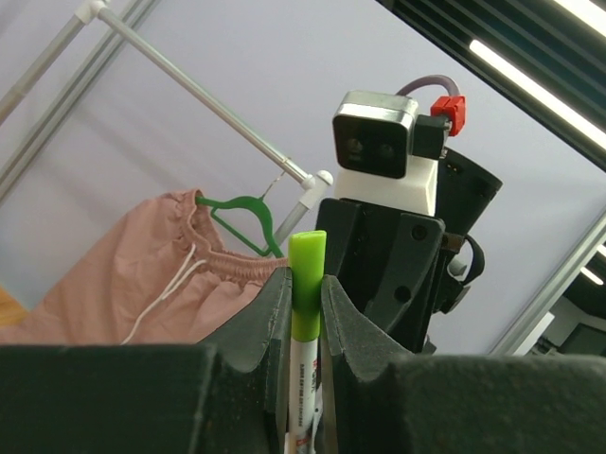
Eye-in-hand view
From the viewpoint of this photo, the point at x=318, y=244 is 0.13 meters away.
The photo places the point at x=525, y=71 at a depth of 2.41 meters.
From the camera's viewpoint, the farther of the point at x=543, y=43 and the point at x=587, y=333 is the point at x=587, y=333.
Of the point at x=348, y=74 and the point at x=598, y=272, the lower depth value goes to the point at x=348, y=74.
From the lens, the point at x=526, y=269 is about 0.78 meters away.
